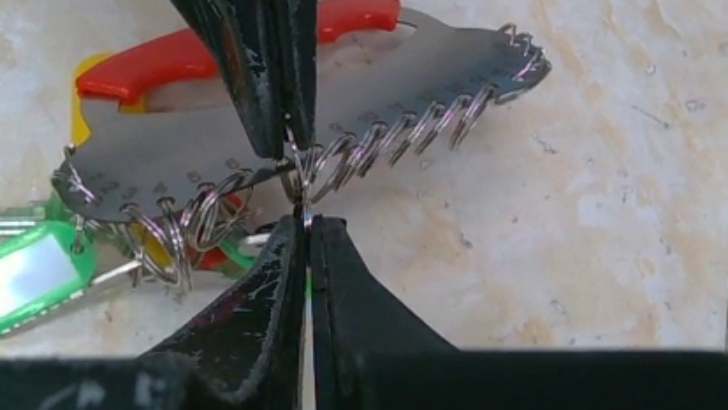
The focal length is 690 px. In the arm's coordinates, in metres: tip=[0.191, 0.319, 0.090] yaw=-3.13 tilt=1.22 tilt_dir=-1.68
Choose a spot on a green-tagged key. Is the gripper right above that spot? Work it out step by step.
Green-tagged key: at (14, 284)
Spot straight below the gripper: (240, 278)
Error right in the image ≈ -0.066 m
Error up in the image ≈ -0.006 m
Image right, in the arm's axes = (cos(yaw), sin(yaw)) = (cos(-3.13), sin(-3.13)) = (-1.000, -0.012)
Image up, in the arm's axes = (-sin(yaw), cos(yaw)) = (0.012, -1.000)
Move = error right × image right + error up × image up = -0.066 × (-1.000, -0.012) + (-0.006) × (0.012, -1.000) = (0.066, 0.007) m
Goal = tip + move = (0.191, 0.319) + (0.066, 0.007) = (0.257, 0.326) m
Length of the move = √(0.066² + 0.007²) = 0.066 m
Lined up (within 0.02 m)? 0.066 ≥ 0.02, so no
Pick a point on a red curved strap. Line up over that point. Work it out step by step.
Red curved strap: at (146, 62)
Spot straight below the gripper: (240, 278)
Error right in the image ≈ -0.036 m
Error up in the image ≈ 0.058 m
Image right, in the arm's axes = (cos(yaw), sin(yaw)) = (cos(-3.13), sin(-3.13)) = (-1.000, -0.012)
Image up, in the arm's axes = (-sin(yaw), cos(yaw)) = (0.012, -1.000)
Move = error right × image right + error up × image up = -0.036 × (-1.000, -0.012) + 0.058 × (0.012, -1.000) = (0.037, -0.058) m
Goal = tip + move = (0.191, 0.319) + (0.037, -0.058) = (0.228, 0.261) m
Length of the move = √(0.037² + (-0.058)²) = 0.069 m
Already lined up (within 0.02 m)? 0.069 ≥ 0.02, so no
